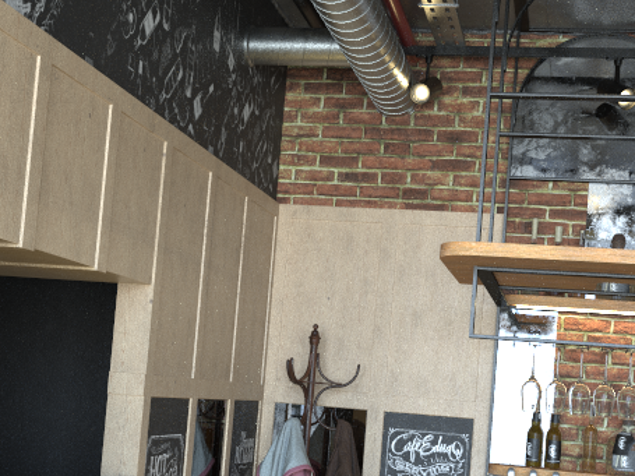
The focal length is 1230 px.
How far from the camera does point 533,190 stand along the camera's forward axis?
530 centimetres

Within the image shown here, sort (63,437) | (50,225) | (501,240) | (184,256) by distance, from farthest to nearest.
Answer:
(501,240)
(63,437)
(184,256)
(50,225)

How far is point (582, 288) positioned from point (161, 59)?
1628 mm

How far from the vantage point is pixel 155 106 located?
3.88 meters

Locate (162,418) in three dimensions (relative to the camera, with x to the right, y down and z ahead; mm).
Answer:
(-515, 599, 4049)

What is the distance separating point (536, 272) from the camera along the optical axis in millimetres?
3801

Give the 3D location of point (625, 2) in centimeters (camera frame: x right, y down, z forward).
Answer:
(120, -92, 493)

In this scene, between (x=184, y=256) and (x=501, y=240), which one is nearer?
(x=184, y=256)

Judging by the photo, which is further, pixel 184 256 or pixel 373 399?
pixel 373 399

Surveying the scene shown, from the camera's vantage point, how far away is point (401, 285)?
17.5 ft

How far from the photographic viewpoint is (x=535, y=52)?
5.13 metres

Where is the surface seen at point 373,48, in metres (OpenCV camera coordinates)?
(0.20, -0.68, 4.47)

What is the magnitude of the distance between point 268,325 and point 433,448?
0.89m

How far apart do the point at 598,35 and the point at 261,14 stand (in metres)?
1.43

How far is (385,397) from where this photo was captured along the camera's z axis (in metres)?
5.28

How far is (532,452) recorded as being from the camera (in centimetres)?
502

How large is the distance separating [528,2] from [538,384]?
1485mm

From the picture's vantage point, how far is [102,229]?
3.43 meters

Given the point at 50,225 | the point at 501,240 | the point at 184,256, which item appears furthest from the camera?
the point at 501,240

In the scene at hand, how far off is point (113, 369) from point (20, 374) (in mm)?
1287

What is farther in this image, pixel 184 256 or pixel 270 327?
pixel 270 327

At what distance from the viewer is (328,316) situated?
5384 mm

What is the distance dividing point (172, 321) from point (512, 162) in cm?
189
